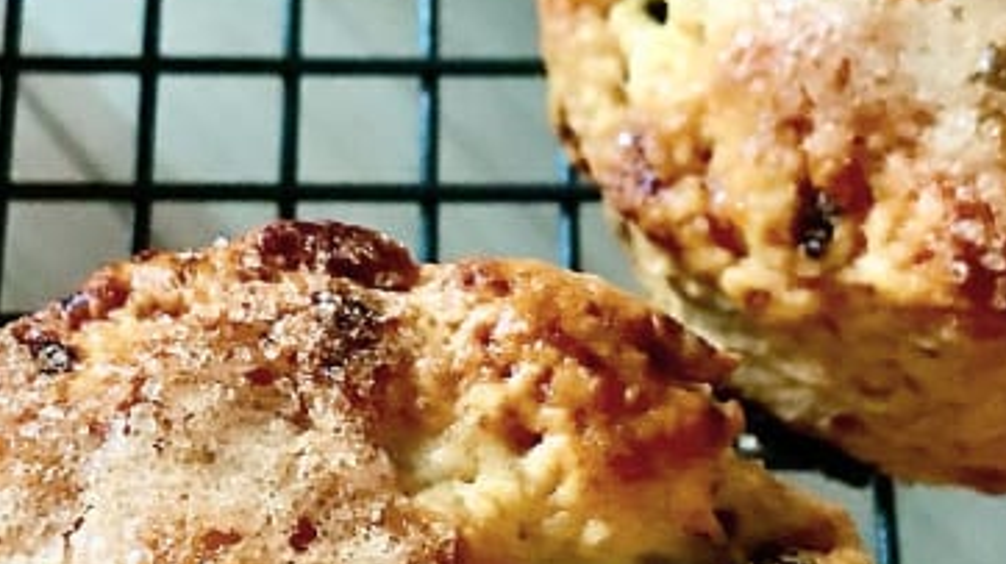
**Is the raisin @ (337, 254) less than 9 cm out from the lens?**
no

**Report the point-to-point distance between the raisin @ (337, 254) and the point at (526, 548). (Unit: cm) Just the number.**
2.4

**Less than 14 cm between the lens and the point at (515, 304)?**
no

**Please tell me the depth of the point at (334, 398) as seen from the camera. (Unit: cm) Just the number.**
21.1

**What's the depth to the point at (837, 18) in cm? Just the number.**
22.7

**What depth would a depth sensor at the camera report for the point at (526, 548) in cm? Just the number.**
21.1

